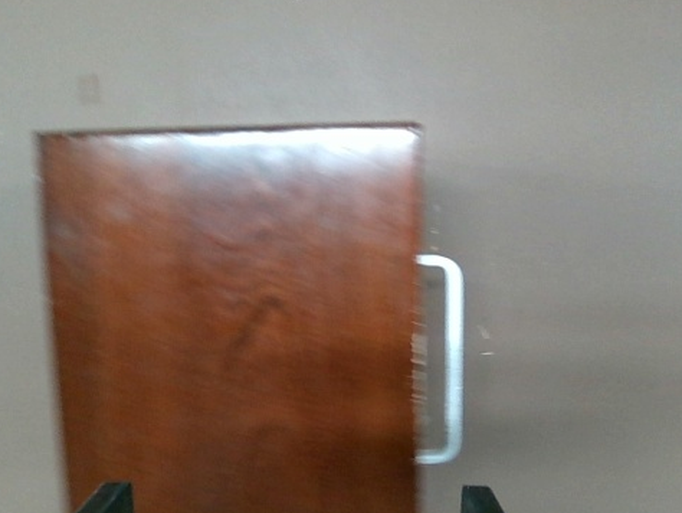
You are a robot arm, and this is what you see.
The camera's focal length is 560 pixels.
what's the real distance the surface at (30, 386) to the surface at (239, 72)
40.7 cm
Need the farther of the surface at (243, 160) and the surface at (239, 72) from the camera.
the surface at (239, 72)
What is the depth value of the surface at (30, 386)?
59.9 cm
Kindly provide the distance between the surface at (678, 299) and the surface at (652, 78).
22.4 cm
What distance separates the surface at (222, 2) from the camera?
56.6 cm
